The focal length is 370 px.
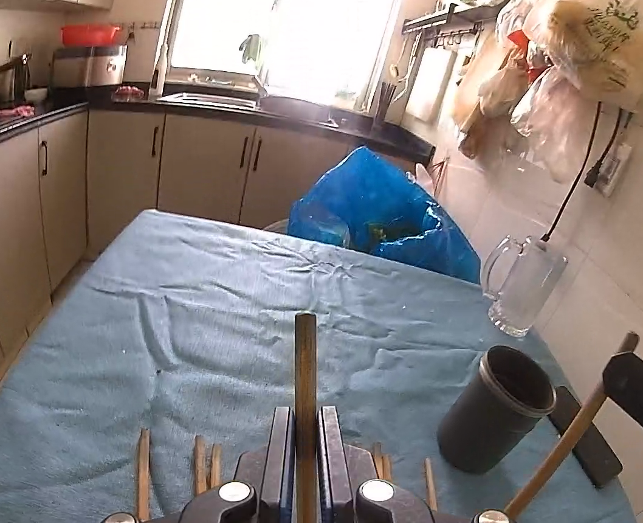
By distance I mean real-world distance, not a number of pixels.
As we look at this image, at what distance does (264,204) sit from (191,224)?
39.10 inches

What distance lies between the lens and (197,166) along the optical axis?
4.734 feet

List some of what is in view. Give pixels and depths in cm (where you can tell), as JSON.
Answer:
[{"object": "blue plastic bag", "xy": [377, 219], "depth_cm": 90.4}, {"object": "wooden chopstick", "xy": [305, 365], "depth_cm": 10.6}, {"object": "glass mug", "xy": [522, 286]}, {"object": "dark round utensil holder", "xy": [495, 413], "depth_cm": 26.4}, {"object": "blue cloth", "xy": [219, 328], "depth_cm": 37.9}]

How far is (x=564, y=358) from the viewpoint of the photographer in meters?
0.62

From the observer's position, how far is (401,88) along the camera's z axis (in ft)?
5.68

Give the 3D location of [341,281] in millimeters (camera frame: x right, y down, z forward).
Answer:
(29, 29, 533)

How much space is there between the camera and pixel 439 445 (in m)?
0.32

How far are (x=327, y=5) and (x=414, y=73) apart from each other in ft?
2.03

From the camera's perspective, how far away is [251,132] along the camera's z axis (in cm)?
140.0

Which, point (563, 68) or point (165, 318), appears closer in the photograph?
point (165, 318)

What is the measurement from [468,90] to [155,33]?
157.5cm

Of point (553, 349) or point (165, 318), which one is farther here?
point (553, 349)

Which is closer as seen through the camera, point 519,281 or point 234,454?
point 234,454

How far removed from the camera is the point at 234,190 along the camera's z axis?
1.51 m

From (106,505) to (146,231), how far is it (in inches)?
16.10

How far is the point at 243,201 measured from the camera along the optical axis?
153.2 centimetres

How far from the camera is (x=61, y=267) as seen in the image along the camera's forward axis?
1.32m

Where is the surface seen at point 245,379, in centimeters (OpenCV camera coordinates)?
(-7.0, 10.8, 32.8)
